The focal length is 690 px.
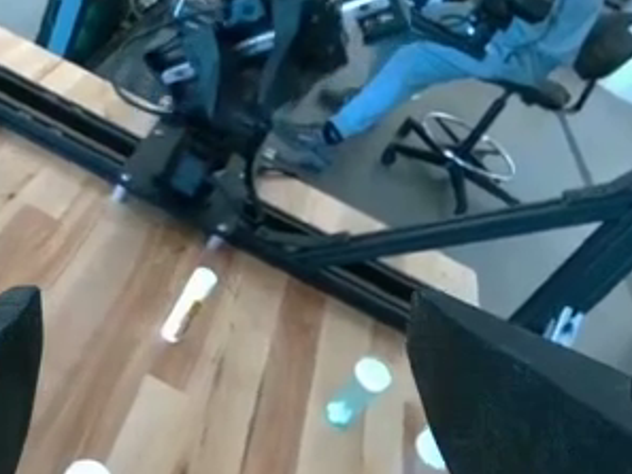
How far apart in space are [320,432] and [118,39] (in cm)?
214.9

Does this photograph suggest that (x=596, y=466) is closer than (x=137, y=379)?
Yes

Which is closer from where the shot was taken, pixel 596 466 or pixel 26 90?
pixel 596 466

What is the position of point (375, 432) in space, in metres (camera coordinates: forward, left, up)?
(0.602, -0.046, -0.162)

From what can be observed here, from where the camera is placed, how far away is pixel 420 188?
9.840 feet

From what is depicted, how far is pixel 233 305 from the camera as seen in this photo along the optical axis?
62.9 cm

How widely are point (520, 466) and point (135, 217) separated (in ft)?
1.970

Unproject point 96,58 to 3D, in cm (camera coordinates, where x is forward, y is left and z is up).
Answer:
(221.5, 73.7, 60.5)

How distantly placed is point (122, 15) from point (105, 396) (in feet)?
7.095

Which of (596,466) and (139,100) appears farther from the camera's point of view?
(139,100)

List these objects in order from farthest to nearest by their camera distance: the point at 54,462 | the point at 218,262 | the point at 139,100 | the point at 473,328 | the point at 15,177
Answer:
the point at 139,100 → the point at 218,262 → the point at 15,177 → the point at 54,462 → the point at 473,328

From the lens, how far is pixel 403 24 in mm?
480

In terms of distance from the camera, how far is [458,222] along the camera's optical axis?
657 millimetres

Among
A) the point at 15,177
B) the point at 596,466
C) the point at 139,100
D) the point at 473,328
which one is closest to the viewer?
the point at 596,466

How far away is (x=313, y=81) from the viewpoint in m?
0.488

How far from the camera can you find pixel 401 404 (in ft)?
2.117

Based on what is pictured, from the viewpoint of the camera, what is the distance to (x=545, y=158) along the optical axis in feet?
12.500

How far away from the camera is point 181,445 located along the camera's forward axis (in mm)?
492

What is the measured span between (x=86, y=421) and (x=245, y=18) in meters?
0.308

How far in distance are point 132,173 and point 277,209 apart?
164mm

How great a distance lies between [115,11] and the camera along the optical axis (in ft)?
7.381

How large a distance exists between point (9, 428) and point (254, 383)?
0.498 metres

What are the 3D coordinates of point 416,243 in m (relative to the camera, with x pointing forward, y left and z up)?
(0.669, -0.088, -0.005)
